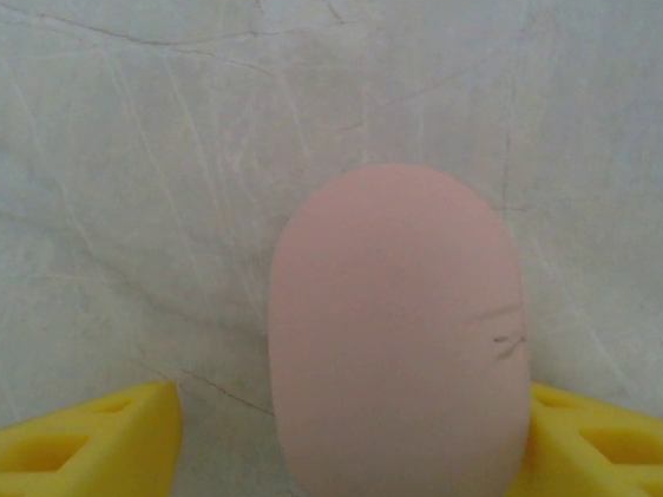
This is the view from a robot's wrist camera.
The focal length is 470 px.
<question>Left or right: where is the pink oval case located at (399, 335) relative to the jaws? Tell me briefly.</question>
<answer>Right.</answer>
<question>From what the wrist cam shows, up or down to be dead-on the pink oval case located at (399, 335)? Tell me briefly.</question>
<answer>Up from the camera's view.</answer>
